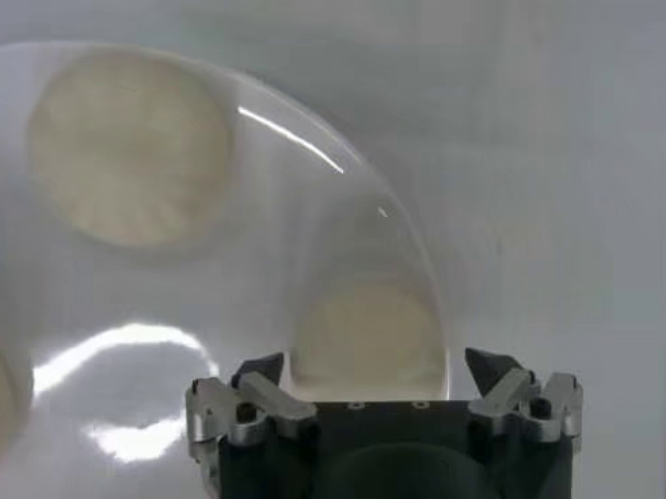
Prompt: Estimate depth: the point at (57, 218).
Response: I'd say 20.9 cm.

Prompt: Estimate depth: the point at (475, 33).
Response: I'd say 26.9 cm.

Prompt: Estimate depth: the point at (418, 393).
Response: I'd say 23.4 cm.

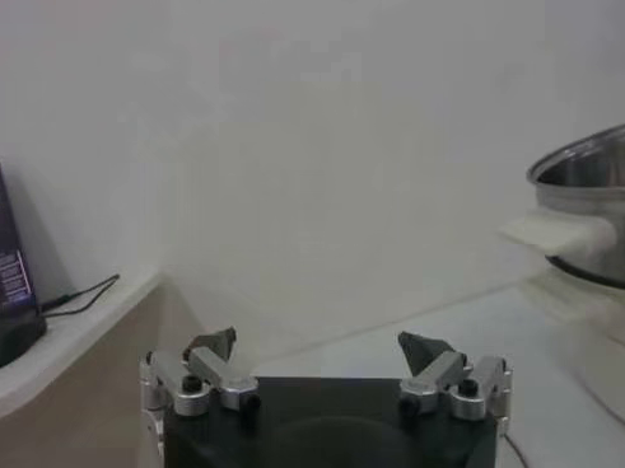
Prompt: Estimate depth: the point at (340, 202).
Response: I'd say 63.9 cm.

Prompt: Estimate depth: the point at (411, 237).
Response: I'd say 64.7 cm.

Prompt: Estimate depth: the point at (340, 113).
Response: I'd say 60.8 cm.

